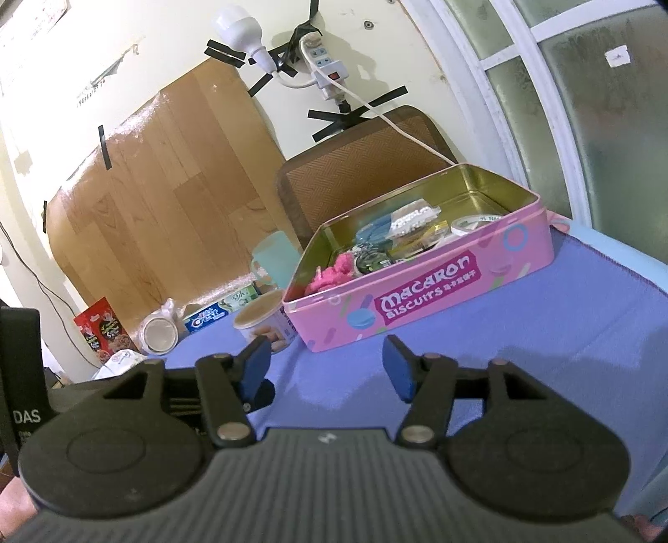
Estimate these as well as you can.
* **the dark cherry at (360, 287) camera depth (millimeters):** Not visible.
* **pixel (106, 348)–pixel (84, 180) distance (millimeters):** 447
